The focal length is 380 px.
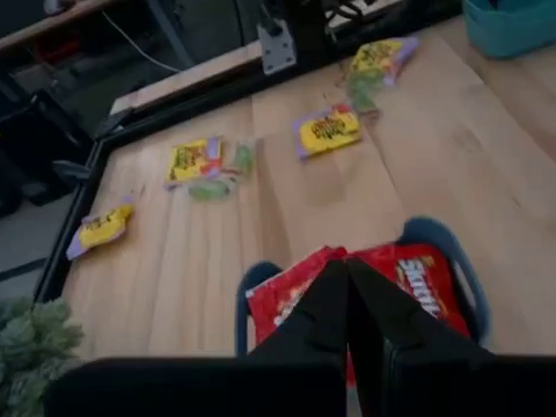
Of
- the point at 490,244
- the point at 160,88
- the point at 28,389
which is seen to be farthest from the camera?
the point at 160,88

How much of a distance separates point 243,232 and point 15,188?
8.186 feet

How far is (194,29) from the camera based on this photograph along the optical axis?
129.69 inches

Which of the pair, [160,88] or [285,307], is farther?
[160,88]

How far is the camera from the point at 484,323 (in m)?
0.197

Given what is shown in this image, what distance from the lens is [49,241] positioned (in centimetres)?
213.1

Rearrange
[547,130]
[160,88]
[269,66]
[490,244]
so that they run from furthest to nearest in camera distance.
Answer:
[160,88] → [269,66] → [547,130] → [490,244]

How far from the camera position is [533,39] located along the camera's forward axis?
0.394 m

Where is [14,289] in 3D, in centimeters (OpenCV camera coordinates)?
(-132.2, 40.6, 196.6)

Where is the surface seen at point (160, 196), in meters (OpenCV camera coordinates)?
(-0.149, -0.015, 0.489)

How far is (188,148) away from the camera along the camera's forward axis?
0.518 meters

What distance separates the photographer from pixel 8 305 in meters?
0.276

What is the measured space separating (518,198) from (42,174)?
8.333 ft

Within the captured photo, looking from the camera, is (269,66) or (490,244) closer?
(490,244)

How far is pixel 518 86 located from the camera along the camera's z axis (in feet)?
1.249

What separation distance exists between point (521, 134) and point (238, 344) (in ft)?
1.034

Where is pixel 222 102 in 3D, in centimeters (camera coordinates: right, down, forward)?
(-8.3, -16.2, 58.3)

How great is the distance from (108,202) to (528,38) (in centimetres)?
55.4

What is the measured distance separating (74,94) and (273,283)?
3716 mm

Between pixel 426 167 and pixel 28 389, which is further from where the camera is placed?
pixel 426 167

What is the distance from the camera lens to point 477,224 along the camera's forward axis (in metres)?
0.298

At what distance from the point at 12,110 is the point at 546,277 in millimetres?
2465

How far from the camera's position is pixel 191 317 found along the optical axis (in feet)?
1.139
